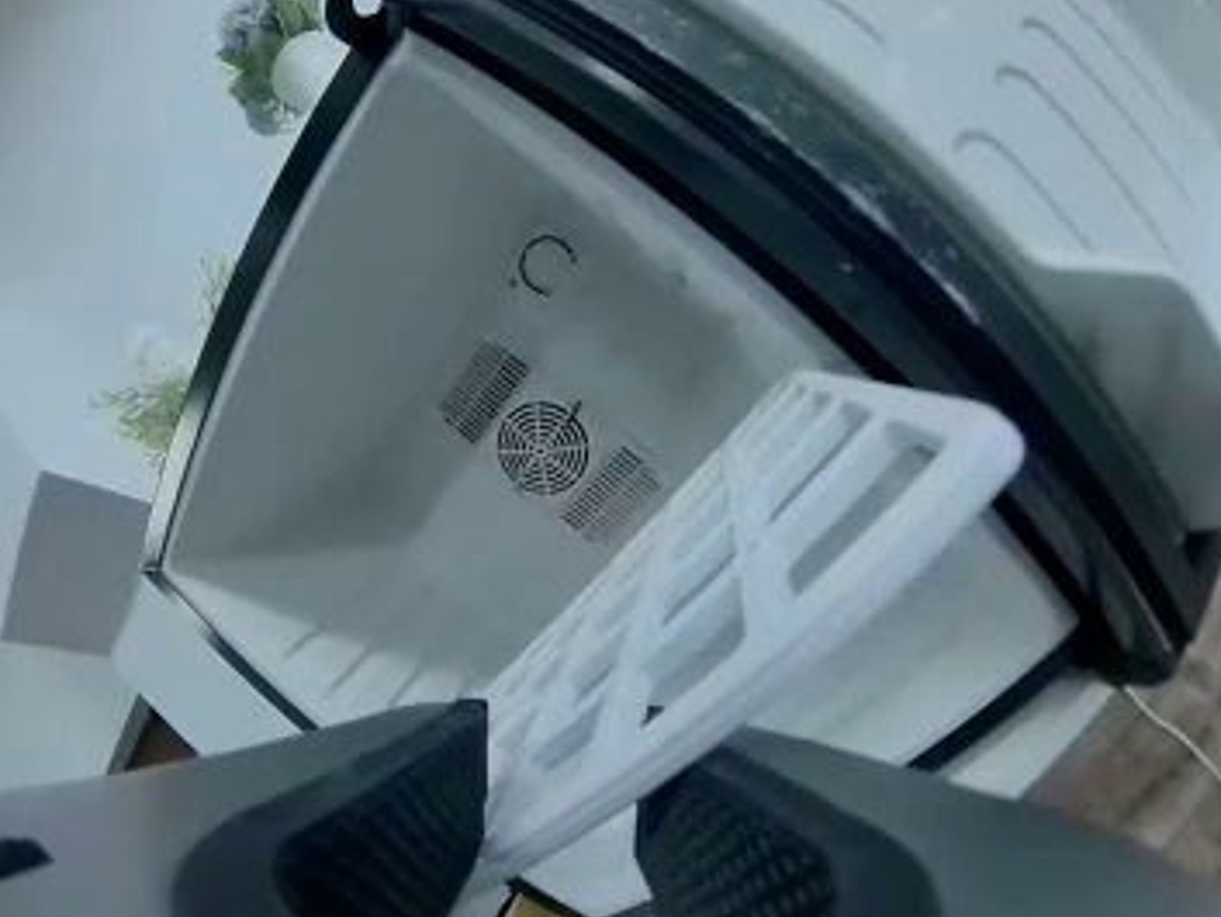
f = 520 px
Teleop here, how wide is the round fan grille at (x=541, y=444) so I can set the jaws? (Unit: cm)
7.7 cm
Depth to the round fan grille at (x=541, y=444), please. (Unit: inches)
17.0 in
